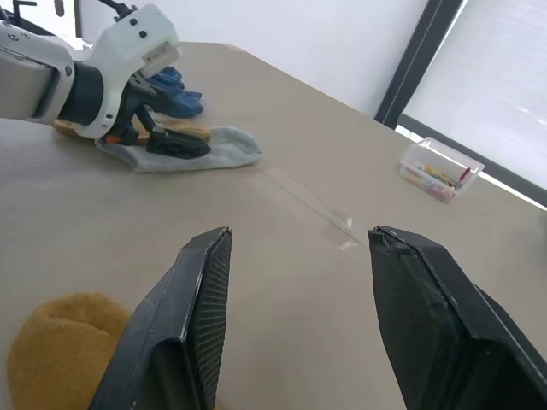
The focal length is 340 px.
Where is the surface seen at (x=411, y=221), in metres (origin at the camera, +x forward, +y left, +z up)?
(0.402, -0.171, -0.020)

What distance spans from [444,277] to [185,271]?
0.053 meters

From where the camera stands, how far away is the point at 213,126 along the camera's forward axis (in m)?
0.463

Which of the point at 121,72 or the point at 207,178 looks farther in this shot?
the point at 207,178

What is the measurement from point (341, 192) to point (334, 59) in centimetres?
61.4

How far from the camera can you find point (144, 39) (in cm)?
27.2

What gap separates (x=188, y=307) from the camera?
0.207 feet

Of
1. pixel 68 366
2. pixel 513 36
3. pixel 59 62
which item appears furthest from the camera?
pixel 513 36

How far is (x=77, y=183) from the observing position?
0.985 ft

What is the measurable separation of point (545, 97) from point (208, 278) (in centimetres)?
91.7

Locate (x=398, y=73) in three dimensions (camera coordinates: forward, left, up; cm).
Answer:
(81.8, -31.8, 32.2)

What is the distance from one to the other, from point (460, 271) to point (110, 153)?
13.42 inches

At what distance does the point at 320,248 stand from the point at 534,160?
71.0cm

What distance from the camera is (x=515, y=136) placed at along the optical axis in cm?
75.8

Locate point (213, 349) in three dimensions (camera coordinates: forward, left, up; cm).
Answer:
(7.2, 1.2, -3.1)

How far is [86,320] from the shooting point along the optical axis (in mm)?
193

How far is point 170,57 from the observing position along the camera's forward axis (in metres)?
0.297

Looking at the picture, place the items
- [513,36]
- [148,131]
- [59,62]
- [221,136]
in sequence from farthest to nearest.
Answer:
[513,36] > [221,136] > [148,131] > [59,62]

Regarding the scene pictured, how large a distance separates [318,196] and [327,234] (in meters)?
0.064

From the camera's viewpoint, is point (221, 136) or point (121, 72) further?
point (221, 136)

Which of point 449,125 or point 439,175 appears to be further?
point 449,125

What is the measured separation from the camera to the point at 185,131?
38.2 cm

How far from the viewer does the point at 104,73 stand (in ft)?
0.904
